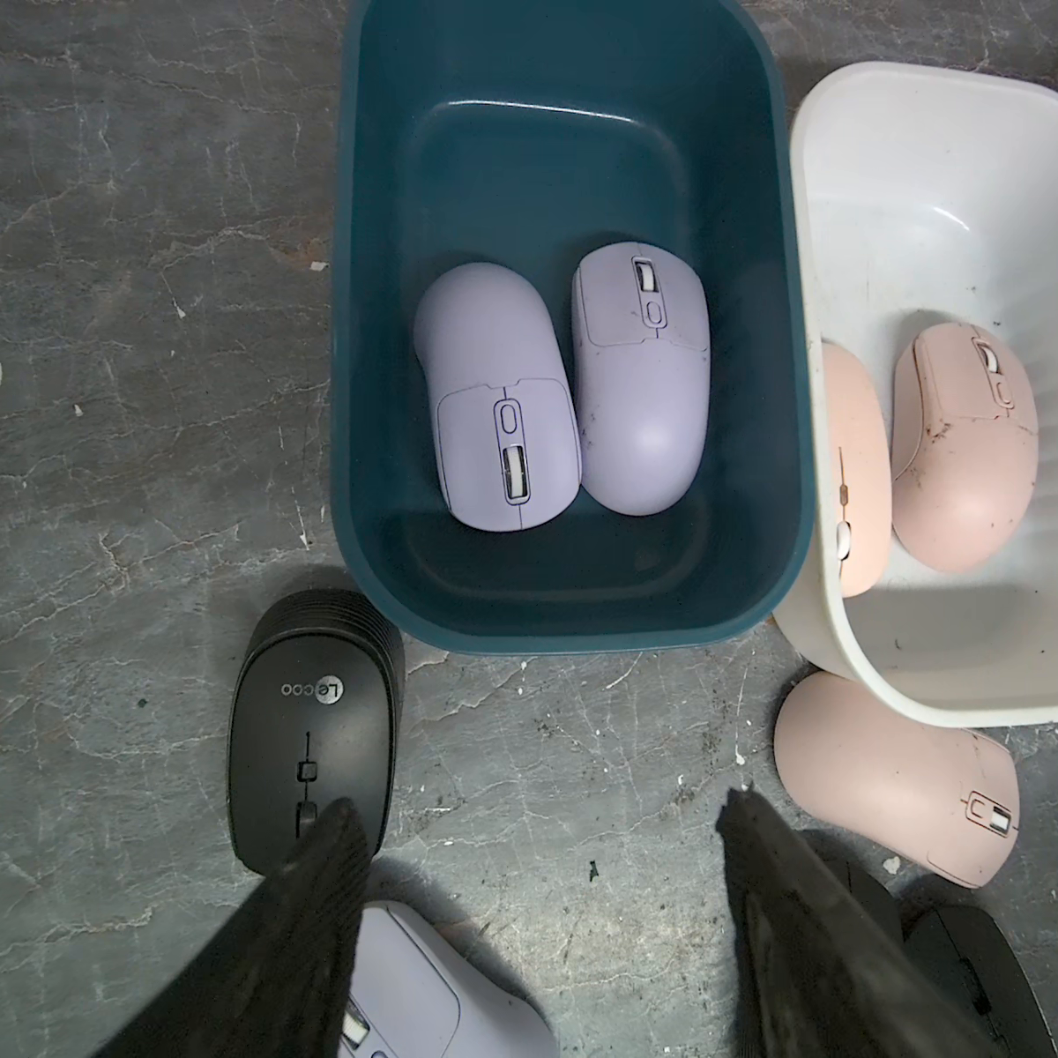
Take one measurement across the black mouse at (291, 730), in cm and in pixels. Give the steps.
Actual size ≈ 5.7 cm
Edges: (232, 724), (396, 742)
Size in pixels = √((396 − 232)² + (742 − 724)²) = 165 px
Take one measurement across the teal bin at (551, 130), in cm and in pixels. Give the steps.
Actual size ≈ 16.5 cm
Edges: (333, 326), (802, 326)
Size in pixels = 802 − 333 = 469 px
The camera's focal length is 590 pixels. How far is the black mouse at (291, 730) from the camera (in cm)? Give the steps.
Distance from the camera = focal length × actual size / size in pixels = 590 × 5.7 / 165 = 20.4 cm
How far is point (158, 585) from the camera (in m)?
0.234
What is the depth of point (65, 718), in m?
0.223
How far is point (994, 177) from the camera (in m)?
0.284
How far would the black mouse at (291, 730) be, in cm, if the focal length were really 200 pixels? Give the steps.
Distance from the camera = focal length × actual size / size in pixels = 200 × 5.7 / 165 = 6.9 cm
